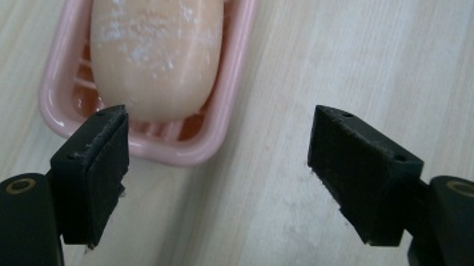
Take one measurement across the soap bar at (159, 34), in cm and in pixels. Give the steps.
Real size: about 5.5 cm
Endpoints: (91, 34), (221, 34)
Apparent size = 221 - 91 = 130 px
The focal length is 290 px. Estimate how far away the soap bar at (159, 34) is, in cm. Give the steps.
Distance = focal length * real size / apparent size = 290 * 5.5 / 130 = 12.3 cm
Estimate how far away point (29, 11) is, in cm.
16.6
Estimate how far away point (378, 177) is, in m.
0.07
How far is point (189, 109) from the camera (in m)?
0.12
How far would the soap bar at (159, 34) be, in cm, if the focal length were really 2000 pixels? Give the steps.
Distance = focal length * real size / apparent size = 2000 * 5.5 / 130 = 84.6 cm
